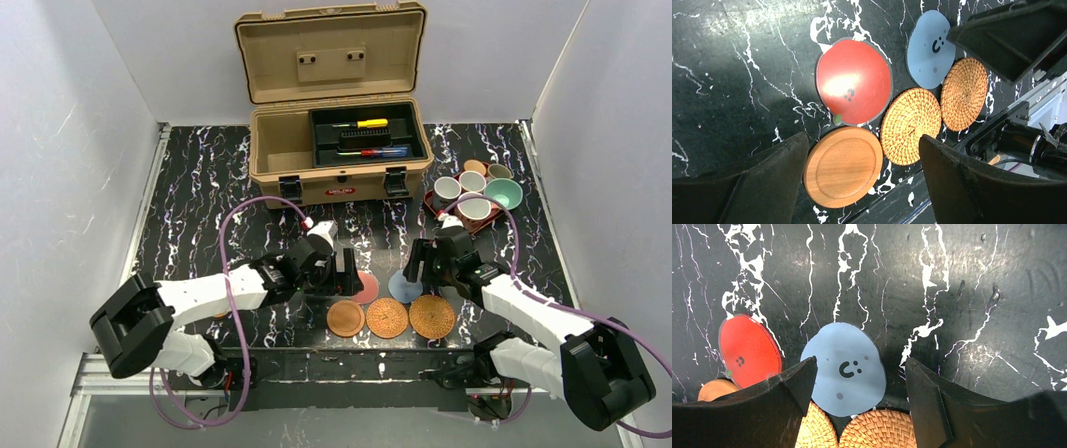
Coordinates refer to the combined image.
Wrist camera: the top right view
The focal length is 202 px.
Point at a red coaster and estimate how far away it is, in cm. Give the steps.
Pixel: (853, 81)
Edges: (827, 107), (881, 55)
Apparent size = √((881 − 827)² + (107 − 55)²) = 75 px
True size ≈ 7.7 cm
Distance = focal length × true size / apparent size = 202 × 7.7 / 75 = 20.7 cm
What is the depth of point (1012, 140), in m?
0.346
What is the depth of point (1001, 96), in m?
0.362
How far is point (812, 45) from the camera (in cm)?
17.1
